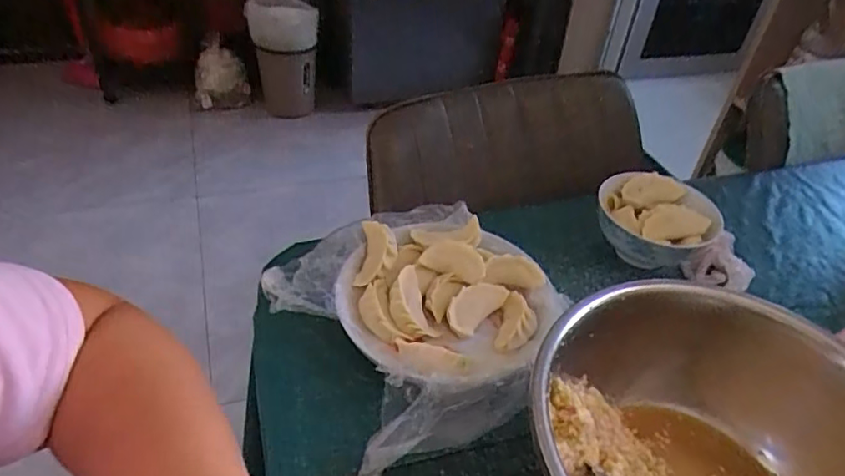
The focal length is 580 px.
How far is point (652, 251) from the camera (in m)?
0.590
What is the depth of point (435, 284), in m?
0.494
